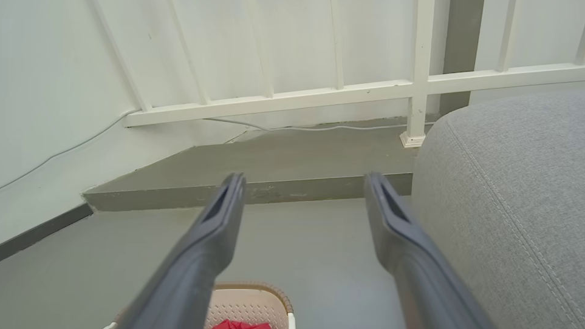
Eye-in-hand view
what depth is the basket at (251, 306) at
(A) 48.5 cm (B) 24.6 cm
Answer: A
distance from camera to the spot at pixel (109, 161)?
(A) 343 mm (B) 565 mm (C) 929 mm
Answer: C
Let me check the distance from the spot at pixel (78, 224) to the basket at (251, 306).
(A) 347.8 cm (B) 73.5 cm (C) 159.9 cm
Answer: B
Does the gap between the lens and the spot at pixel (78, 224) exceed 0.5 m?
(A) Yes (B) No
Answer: A
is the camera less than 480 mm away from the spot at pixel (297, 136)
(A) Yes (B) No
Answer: B
